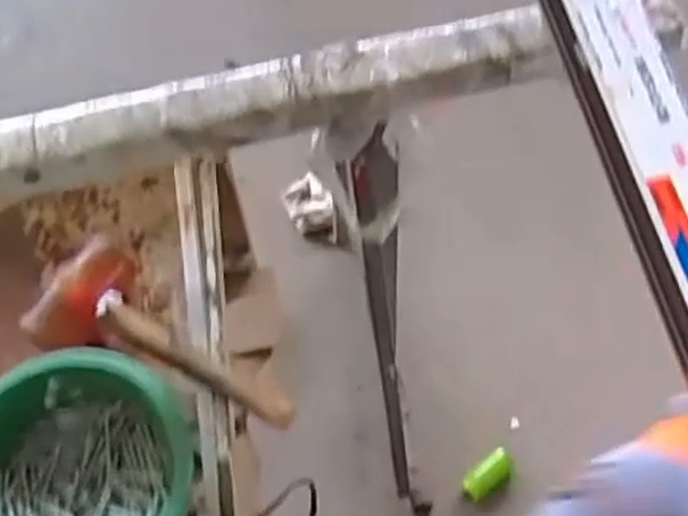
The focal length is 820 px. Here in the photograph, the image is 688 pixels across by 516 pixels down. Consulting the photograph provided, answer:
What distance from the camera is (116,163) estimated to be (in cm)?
69.5

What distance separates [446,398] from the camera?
4.256ft

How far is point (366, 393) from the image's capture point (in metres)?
1.392

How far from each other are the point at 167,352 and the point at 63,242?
240 millimetres

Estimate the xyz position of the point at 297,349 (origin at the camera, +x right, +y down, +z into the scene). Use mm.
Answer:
(-77, 150, 1362)

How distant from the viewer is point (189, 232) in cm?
89.2

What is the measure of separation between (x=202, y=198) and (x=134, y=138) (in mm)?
188

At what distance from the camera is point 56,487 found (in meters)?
0.784

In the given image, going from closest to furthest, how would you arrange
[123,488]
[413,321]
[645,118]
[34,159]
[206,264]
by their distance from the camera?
[645,118]
[34,159]
[123,488]
[206,264]
[413,321]

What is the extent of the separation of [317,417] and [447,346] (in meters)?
0.274

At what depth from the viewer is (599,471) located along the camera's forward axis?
369 mm

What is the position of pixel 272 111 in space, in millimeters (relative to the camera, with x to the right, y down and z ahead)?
(-61, -124, 690)

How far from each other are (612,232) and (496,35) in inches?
18.09

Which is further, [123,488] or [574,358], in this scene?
[574,358]

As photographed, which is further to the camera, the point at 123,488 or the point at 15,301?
the point at 15,301

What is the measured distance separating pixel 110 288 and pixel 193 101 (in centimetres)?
22.8

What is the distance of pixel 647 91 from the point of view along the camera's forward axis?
604 mm

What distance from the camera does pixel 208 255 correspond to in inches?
34.24

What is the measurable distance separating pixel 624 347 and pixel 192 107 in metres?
0.734

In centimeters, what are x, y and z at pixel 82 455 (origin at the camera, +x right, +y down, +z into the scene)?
(-25.2, 18.9, 79.9)

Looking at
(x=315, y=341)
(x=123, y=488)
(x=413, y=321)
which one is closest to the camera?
(x=123, y=488)

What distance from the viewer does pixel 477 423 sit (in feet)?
4.330
